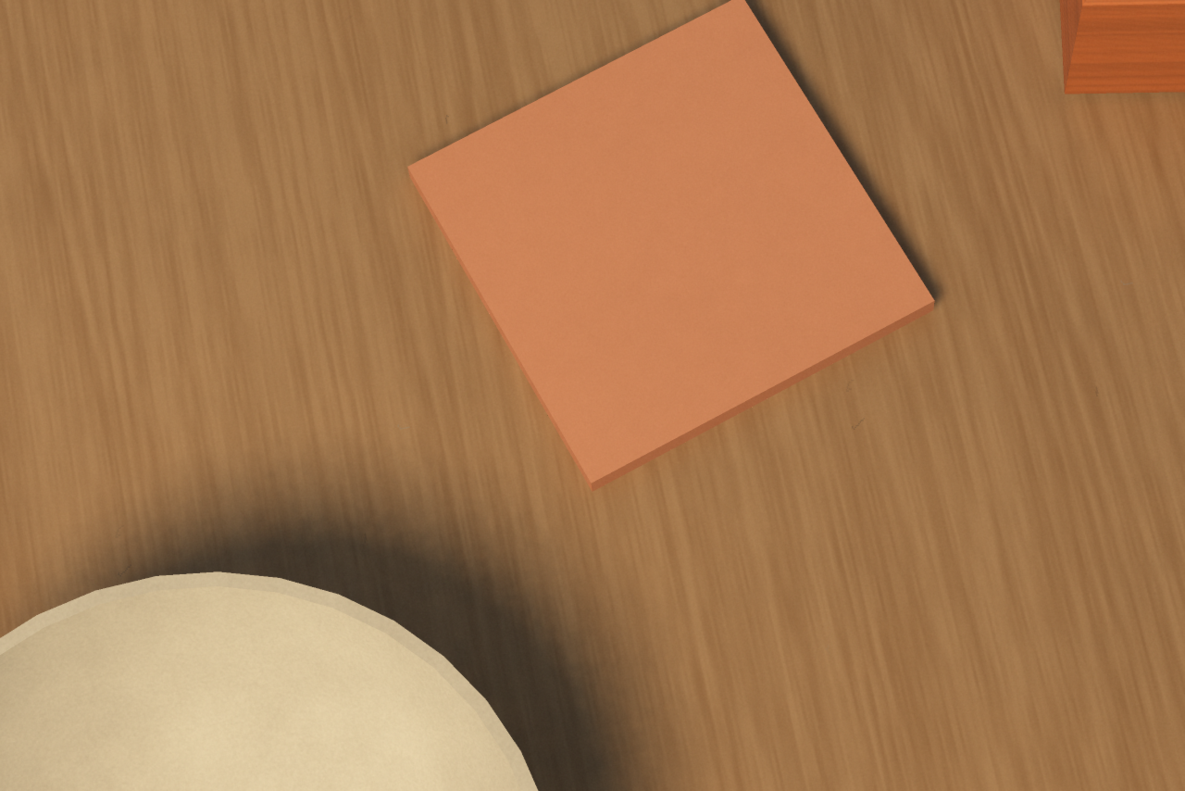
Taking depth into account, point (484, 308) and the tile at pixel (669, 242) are 4.3 cm apart.
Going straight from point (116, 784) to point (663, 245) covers 16.4 cm.
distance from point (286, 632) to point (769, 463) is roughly 11.3 cm
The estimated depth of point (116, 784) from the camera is 71.3 cm.
